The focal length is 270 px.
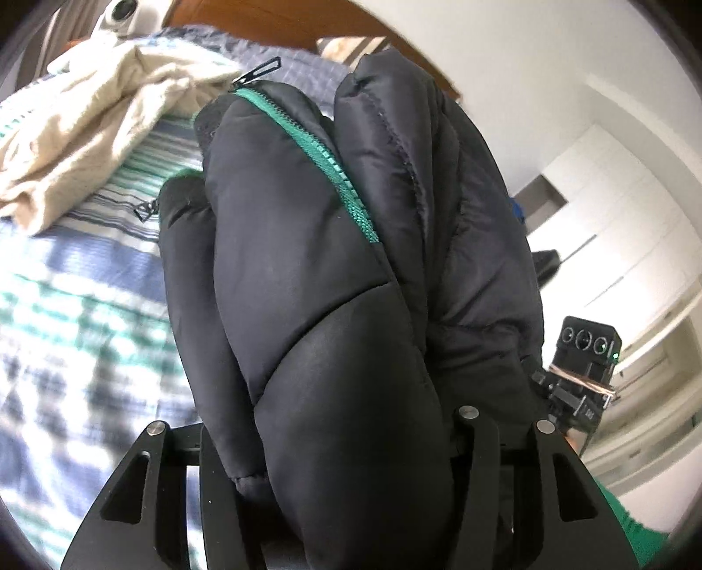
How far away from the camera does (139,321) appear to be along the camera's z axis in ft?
0.579

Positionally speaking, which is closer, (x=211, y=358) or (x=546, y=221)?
(x=211, y=358)

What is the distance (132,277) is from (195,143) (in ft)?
0.943

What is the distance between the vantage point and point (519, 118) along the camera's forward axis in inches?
58.44

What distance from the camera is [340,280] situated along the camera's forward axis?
0.069m

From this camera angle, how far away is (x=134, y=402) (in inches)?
5.59

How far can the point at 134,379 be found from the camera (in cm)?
15.1

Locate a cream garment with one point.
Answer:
(88,119)

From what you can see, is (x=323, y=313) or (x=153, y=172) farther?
(x=153, y=172)

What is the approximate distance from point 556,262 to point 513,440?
2176mm

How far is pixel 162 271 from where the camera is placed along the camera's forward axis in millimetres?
214

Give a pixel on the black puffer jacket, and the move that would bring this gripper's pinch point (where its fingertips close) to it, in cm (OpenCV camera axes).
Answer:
[316,281], offset (-0.8, -3.8, -6.2)

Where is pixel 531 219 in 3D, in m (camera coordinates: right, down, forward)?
(1.742, -0.690, 2.066)

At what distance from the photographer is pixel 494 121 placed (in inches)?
60.05

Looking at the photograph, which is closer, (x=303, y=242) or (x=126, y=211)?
(x=303, y=242)

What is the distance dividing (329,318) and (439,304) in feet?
0.211

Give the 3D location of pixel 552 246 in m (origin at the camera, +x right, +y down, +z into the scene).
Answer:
(1.778, -0.399, 1.828)

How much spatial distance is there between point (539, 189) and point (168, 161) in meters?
2.869

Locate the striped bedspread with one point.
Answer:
[66, 307]

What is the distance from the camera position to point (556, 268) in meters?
1.633
